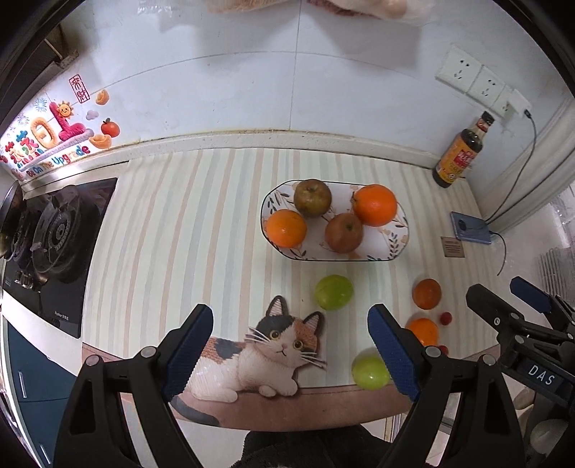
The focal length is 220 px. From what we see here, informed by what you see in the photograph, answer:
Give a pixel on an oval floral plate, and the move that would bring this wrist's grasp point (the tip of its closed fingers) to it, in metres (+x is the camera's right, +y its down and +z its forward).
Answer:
(394,248), offset (0.190, -0.027, 0.238)

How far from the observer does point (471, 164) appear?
453mm

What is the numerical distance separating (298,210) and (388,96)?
294 mm

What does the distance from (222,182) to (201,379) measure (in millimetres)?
367

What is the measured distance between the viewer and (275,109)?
379 mm

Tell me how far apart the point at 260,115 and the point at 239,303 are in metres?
0.362

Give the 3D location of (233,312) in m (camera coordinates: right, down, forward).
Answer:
(-0.088, 0.107, 0.332)

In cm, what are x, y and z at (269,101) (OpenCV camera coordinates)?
(-3.7, -27.6, 36.1)

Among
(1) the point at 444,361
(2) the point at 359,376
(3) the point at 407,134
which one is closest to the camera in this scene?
(1) the point at 444,361

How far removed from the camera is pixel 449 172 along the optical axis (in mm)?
417

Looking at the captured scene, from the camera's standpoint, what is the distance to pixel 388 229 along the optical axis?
394mm

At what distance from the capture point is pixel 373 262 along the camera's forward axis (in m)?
0.377

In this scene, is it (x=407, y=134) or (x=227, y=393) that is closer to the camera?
(x=227, y=393)

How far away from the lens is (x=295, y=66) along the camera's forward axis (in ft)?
0.943

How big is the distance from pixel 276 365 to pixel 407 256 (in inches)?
12.12

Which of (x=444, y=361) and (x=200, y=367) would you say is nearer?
(x=444, y=361)

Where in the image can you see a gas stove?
(54, 230)

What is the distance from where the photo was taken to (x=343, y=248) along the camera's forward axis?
0.339 metres

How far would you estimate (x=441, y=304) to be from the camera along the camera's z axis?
35.1 centimetres
